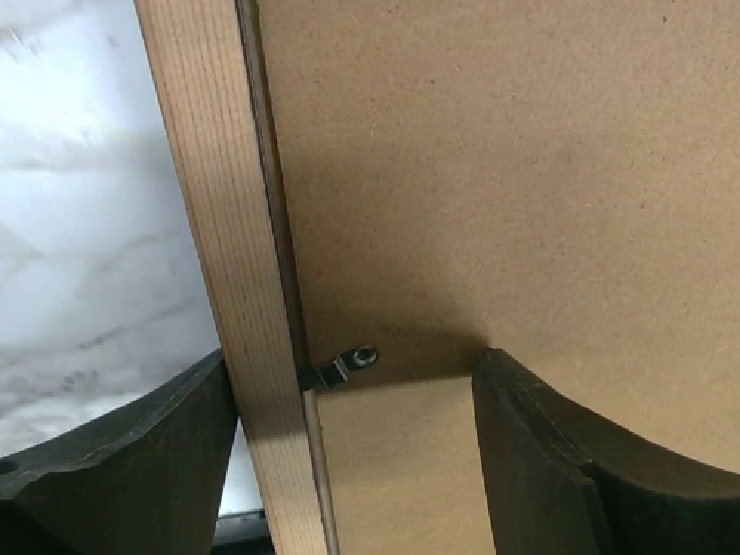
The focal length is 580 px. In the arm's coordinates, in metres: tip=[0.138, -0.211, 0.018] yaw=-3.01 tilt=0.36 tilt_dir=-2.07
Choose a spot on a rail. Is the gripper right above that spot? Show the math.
Rail: pixel (213, 194)
Where the gripper would land: (362, 362)
Error right in the picture: about -0.028 m
Error up in the picture: about 0.053 m
Picture right, in the arm's axes = (cos(yaw), sin(yaw)) = (cos(-3.01), sin(-3.01)) = (-0.991, -0.131)
Picture up, in the arm's axes = (-sin(yaw), cos(yaw)) = (0.131, -0.991)
Move = error right * picture right + error up * picture up = -0.028 * (-0.991, -0.131) + 0.053 * (0.131, -0.991) = (0.035, -0.049) m
Goal = tip + move = (0.138, -0.211) + (0.035, -0.049) = (0.173, -0.260) m
Distance to move = sqrt(0.035^2 + (-0.049)^2) = 0.060 m
Lined up (within 0.02 m)? 0.060 >= 0.02, so no
